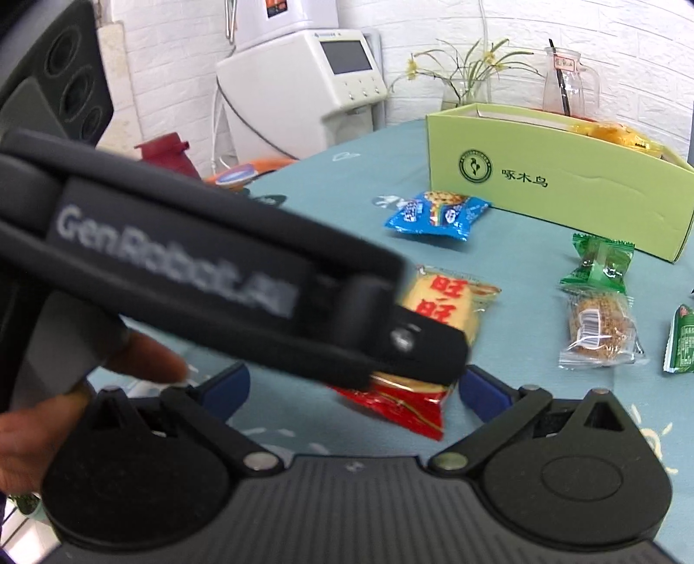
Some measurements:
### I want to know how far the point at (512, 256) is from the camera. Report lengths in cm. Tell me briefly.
23 centimetres.

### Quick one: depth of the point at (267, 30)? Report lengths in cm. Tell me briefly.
Approximately 61 centimetres.

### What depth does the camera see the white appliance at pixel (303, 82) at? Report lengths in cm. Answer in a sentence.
It's about 64 centimetres away.

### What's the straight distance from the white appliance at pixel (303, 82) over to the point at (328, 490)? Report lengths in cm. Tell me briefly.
roughly 80 centimetres

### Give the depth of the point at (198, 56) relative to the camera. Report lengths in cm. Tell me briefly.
Estimated at 75 centimetres.

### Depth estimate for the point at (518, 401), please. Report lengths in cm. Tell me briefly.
Estimated at 8 centimetres.

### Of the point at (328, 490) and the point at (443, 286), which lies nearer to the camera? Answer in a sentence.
The point at (328, 490) is closest.

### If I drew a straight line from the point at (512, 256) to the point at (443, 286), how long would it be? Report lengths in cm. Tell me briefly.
Around 10 centimetres, point to point.

